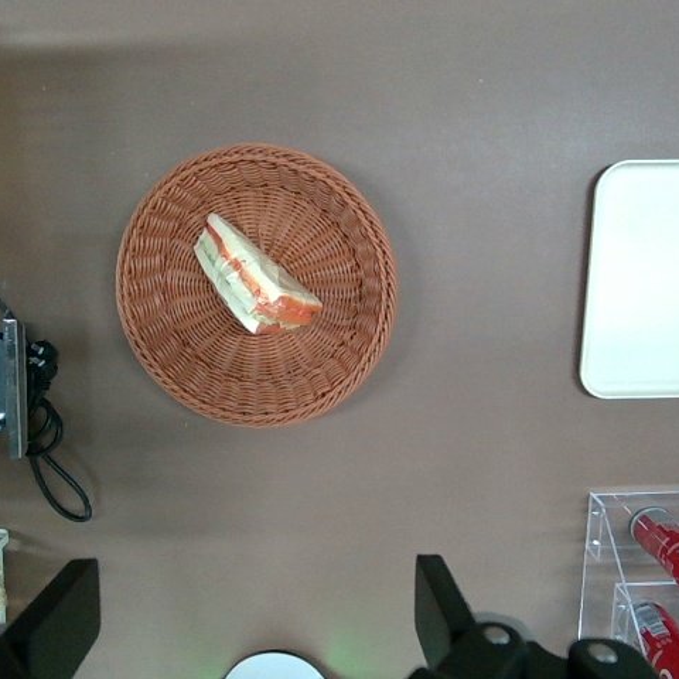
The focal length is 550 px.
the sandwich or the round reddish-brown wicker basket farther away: The round reddish-brown wicker basket.
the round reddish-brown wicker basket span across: 0.291 meters.
